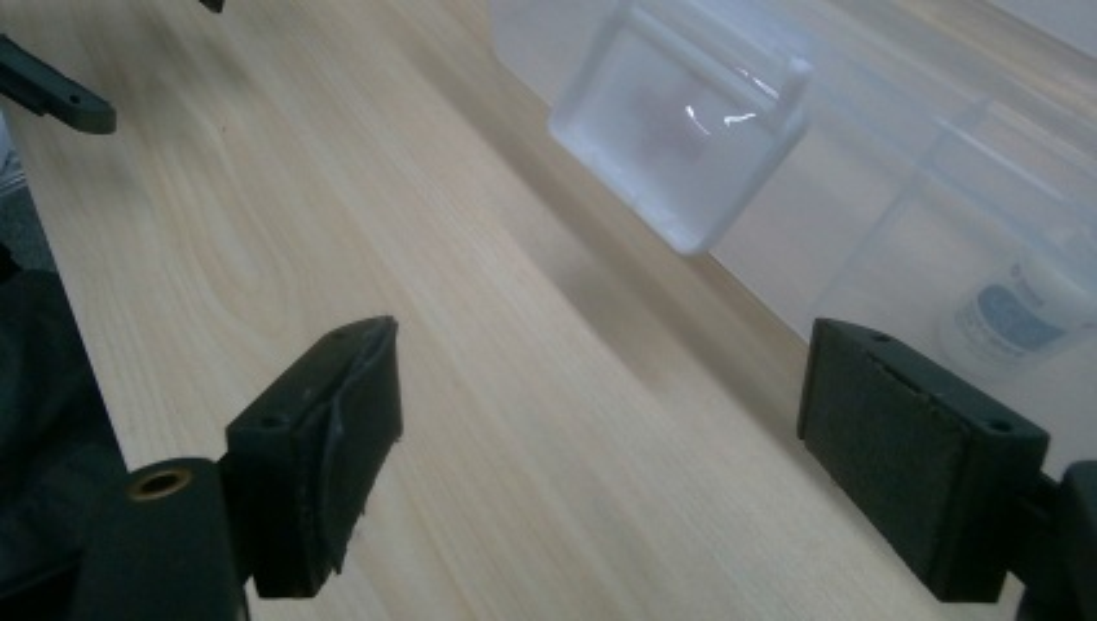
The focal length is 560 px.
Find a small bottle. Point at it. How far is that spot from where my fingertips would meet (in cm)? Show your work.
Where the fingertips would meet: pixel (591, 343), depth ≈ 11.2 cm
Small bottle: pixel (1025, 316), depth ≈ 16.4 cm
Ahead = object depth − fingertip depth = 16.4 − 11.2 = 5.2 cm
Right of the fingertips ≈ 13.2 cm
Down from the fingertips ≈ -0.5 cm
Total distance = √(ahead² + right² + down²) = √(5.2² + 13.2² + (-0.5)²) = 14.2 cm
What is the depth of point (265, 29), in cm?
29.6
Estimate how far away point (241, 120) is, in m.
0.266
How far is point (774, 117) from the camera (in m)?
0.138
